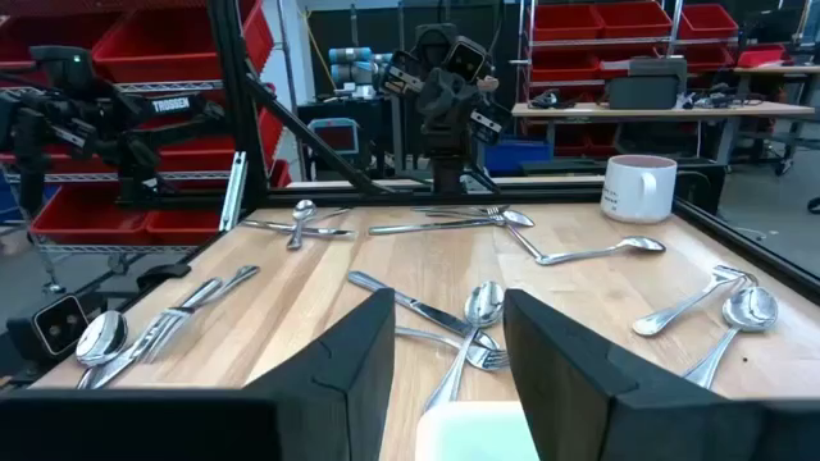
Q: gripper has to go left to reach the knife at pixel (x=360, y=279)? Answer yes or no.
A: Yes
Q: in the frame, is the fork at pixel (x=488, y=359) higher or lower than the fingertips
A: Lower
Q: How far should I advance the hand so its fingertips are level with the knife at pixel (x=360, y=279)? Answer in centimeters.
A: About 34.7 centimeters
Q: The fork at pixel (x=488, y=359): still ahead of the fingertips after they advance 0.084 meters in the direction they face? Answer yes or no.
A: Yes
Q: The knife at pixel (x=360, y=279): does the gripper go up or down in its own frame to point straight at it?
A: Down
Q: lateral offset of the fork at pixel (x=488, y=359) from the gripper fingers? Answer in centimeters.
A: Right by 5.4 centimeters
